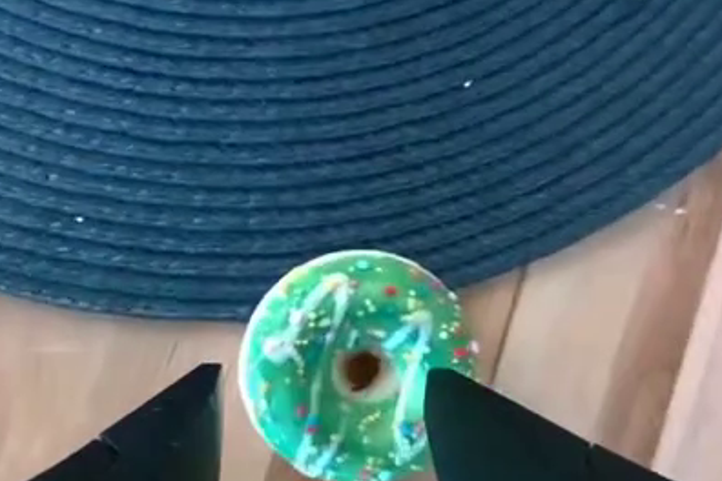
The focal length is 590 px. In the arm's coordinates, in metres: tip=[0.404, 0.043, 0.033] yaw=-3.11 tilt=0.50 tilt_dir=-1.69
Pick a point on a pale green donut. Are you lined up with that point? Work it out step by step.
Pale green donut: at (354, 327)
Going straight down, the gripper lands at: (333, 396)
Gap right in the picture ≈ 0.004 m
Gap up in the picture ≈ 0.013 m
Picture right, in the arm's axes = (cos(yaw), sin(yaw)) = (cos(-3.11), sin(-3.11)) = (-1.000, -0.032)
Picture up, in the arm's axes = (-sin(yaw), cos(yaw)) = (0.032, -1.000)
Move = gap right × picture right + gap up × picture up = 0.004 × (-1.000, -0.032) + 0.013 × (0.032, -1.000) = (-0.004, -0.013) m
Target = tip + move = (0.404, 0.043) + (-0.004, -0.013) = (0.400, 0.030) m
Length of the move = √((-0.004)² + (-0.013)²) = 0.014 m
Lined up (within 0.02 m)? 0.014 < 0.02, so yes
